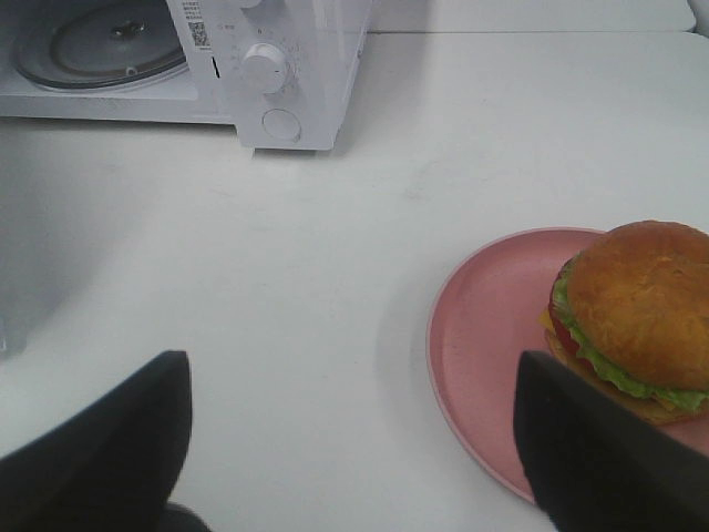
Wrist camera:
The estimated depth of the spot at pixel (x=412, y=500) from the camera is 33 centimeters.
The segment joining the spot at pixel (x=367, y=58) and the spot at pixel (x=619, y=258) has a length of 44 centimeters.
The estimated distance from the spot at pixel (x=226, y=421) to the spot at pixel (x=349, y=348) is 10 centimeters.
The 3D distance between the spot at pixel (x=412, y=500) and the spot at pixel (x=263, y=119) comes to 34 centimeters.
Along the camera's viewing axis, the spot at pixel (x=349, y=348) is 40 centimeters out.
